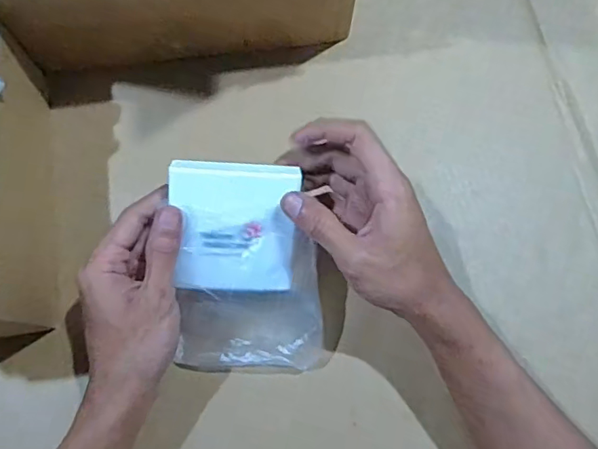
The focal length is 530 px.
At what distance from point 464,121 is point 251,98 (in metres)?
0.183

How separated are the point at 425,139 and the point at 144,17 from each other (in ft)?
0.801

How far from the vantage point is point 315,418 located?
0.390 meters

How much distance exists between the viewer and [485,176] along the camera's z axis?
444 millimetres

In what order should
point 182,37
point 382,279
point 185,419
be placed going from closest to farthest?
1. point 382,279
2. point 185,419
3. point 182,37

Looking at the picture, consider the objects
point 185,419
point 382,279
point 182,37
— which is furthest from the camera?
point 182,37

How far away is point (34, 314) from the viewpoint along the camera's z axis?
15.83 inches

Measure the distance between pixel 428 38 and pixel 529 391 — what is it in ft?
0.990

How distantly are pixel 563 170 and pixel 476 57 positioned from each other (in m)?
0.123

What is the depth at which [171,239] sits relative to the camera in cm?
34.2

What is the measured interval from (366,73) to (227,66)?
12.0cm

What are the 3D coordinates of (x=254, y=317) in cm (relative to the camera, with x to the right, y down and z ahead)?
(-3.2, 6.6, 38.1)

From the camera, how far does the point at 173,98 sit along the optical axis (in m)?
0.455

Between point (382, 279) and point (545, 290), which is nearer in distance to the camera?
point (382, 279)

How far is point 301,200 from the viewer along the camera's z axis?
0.336 metres

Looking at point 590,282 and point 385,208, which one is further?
point 590,282

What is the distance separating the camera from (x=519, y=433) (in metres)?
0.326

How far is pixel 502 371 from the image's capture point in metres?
0.334

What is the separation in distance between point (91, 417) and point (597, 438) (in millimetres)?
357

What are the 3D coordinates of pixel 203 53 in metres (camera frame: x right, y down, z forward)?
(-0.082, -0.146, 0.451)

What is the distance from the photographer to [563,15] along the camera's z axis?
0.480 m

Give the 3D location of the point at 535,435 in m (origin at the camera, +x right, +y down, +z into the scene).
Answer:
(0.144, 0.129, 0.324)

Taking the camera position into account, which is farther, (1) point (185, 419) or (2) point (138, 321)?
(1) point (185, 419)
